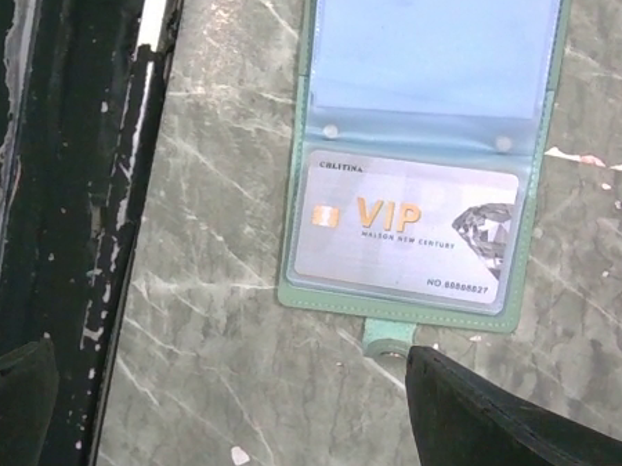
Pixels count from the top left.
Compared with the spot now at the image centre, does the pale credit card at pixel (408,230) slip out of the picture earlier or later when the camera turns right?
Later
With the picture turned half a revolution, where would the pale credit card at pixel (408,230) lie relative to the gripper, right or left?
Left
